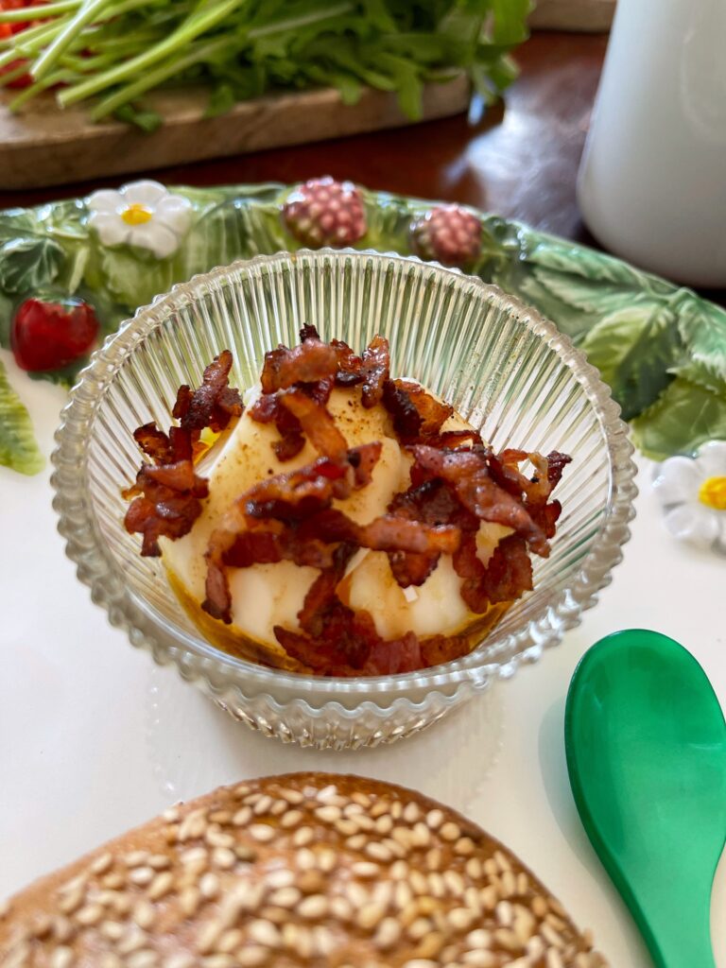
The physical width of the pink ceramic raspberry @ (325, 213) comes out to 0.8 in.
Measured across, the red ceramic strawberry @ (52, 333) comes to 0.7 in.
